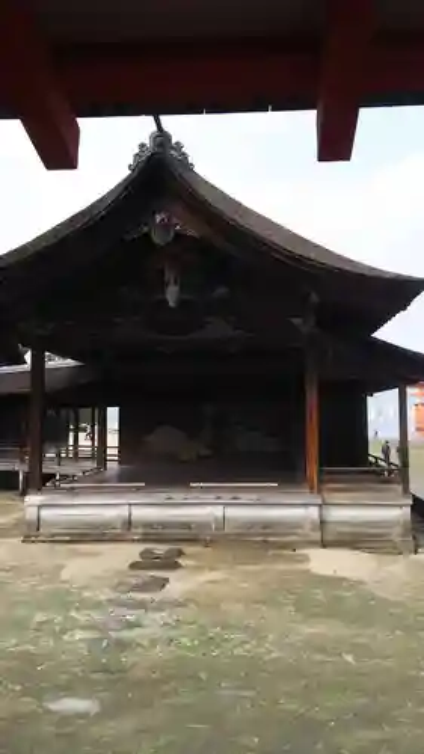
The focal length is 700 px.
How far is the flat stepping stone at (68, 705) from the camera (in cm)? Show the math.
Opposite edges: (44, 705), (99, 706)
Physical span ≈ 33.9 cm
Span in pixels = √((99 − 44)² + (706 − 705)²) = 55 px
Distance = focal length × physical span / span in pixels = 700 × 33.9 / 55 = 431.5 cm
